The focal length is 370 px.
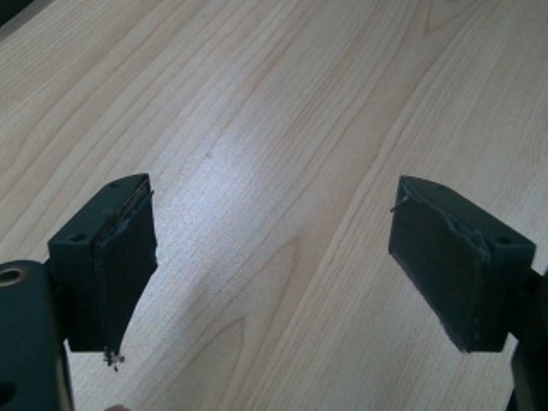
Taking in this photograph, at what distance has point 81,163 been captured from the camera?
16.1 cm

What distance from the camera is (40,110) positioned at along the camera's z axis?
16.8 centimetres

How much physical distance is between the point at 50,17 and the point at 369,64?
0.169m

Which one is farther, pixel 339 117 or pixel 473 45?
pixel 473 45

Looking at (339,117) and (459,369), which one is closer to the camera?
(459,369)

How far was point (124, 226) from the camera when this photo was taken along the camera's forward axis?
0.086 metres

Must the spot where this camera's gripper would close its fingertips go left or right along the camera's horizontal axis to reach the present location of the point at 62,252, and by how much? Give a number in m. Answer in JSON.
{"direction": "left", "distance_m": 0.040}

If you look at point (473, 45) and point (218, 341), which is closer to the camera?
point (218, 341)

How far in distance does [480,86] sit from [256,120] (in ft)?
0.389

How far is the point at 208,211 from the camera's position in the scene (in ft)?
0.522

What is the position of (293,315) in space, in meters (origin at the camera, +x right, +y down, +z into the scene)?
(0.008, 0.044, 0.148)

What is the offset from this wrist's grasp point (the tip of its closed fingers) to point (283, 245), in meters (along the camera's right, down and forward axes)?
(0.006, 0.021, 0.049)

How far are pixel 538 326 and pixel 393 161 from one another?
0.115 m

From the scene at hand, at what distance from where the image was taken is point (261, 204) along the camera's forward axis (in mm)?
163

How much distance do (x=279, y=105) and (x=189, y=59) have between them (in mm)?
53

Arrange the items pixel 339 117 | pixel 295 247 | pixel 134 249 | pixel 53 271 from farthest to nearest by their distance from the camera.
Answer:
pixel 339 117, pixel 295 247, pixel 134 249, pixel 53 271

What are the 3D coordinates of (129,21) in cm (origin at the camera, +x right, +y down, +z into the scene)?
(-7.7, -9.7, 19.1)

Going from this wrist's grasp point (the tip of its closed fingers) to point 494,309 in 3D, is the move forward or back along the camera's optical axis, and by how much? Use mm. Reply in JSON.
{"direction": "back", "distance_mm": 30}

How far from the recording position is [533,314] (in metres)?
0.071

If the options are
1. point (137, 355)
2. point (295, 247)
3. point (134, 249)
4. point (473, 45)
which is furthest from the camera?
point (473, 45)

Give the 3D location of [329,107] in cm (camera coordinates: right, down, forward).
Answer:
(2.7, -4.8, 18.4)

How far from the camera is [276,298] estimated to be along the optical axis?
149 millimetres

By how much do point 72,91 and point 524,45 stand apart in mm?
239

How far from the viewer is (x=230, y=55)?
18.9cm

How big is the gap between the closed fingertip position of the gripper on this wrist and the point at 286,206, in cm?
5.7

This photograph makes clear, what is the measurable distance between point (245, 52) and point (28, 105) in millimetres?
109

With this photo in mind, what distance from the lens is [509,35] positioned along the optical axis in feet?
0.697
